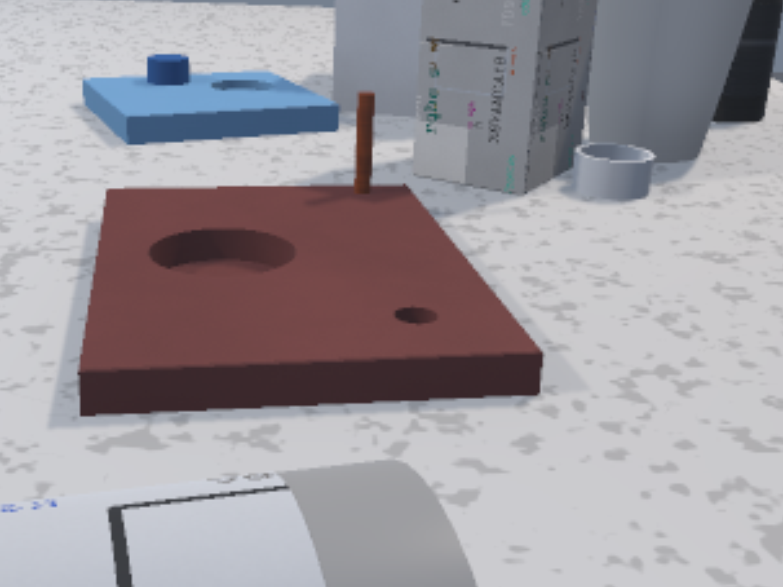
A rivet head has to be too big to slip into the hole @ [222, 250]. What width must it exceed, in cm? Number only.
4.6
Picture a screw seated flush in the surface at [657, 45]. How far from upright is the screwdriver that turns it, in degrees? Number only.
80
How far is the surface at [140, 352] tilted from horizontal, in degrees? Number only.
0
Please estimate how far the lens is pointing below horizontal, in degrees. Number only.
21
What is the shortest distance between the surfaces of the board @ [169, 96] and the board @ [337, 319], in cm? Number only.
11.8
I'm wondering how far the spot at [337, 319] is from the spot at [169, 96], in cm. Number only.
29.9
